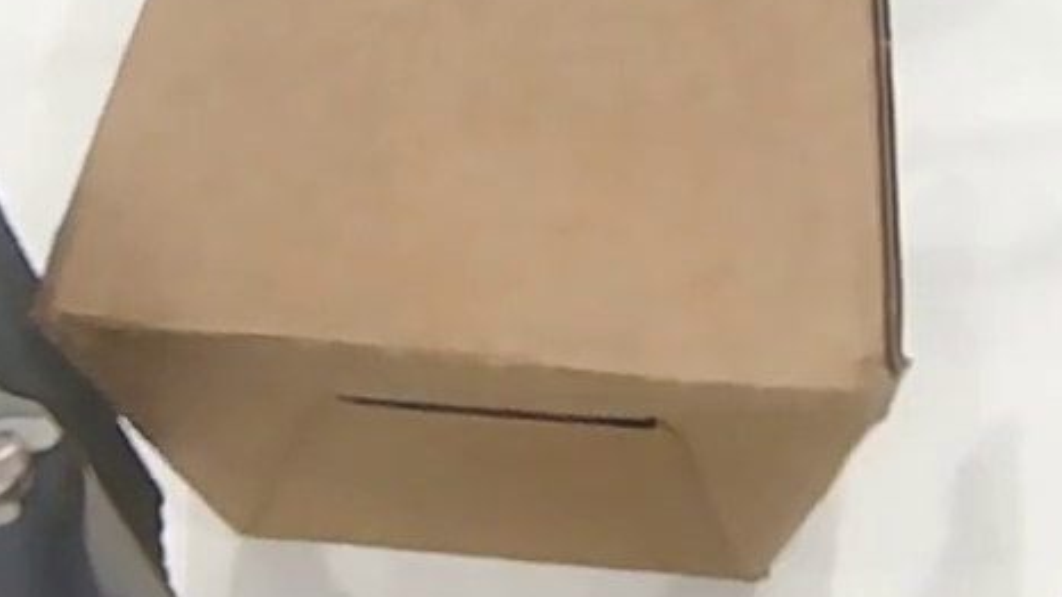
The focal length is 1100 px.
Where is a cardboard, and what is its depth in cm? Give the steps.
Location: (484, 203)
Opposite edges: (99, 131), (893, 225)
Size in the image = sqrt((893 - 99)^2 + (225 - 131)^2) = 800 px
Real size: about 8.1 cm
Depth = focal length * real size / size in the image = 1100 * 8.1 / 800 = 11.1 cm
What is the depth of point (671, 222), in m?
0.108
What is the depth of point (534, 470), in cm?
12.7
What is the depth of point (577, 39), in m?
0.121
